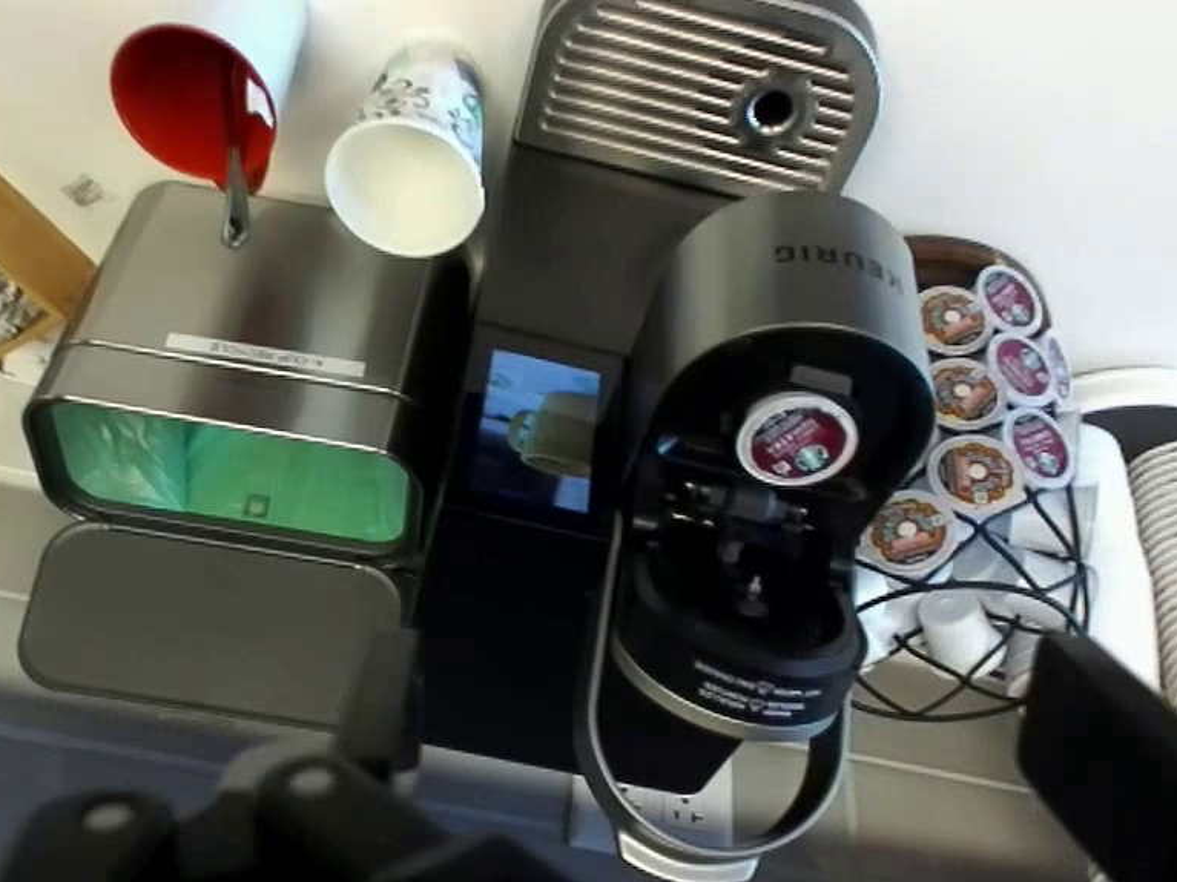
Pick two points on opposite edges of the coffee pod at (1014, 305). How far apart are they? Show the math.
Actual size ≈ 5.1 cm
Opposite edges: (992, 266), (1030, 334)
Size in the image = √((1030 − 992)² + (334 − 266)²) = 78 px
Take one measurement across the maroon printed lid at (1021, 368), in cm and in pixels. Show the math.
Actual size ≈ 4.8 cm
Opposite edges: (1005, 335), (1039, 405)
Size in the image = √((1039 − 1005)² + (405 − 335)²) = 78 px
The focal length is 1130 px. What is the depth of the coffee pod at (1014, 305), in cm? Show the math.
Depth = focal length × actual size ÷ size in the image = 1130 × 5.1 ÷ 78 = 73.9 cm
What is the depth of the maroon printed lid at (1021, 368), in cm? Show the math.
Depth = focal length × actual size ÷ size in the image = 1130 × 4.8 ÷ 78 = 69.5 cm
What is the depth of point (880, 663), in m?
0.750
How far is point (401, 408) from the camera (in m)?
0.662
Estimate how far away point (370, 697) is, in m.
0.134
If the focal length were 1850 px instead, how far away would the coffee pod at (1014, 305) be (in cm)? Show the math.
Depth = focal length × actual size ÷ size in the image = 1850 × 5.1 ÷ 78 = 121.0 cm
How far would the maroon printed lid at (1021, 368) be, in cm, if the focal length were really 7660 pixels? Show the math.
Depth = focal length × actual size ÷ size in the image = 7660 × 4.8 ÷ 78 = 471.4 cm
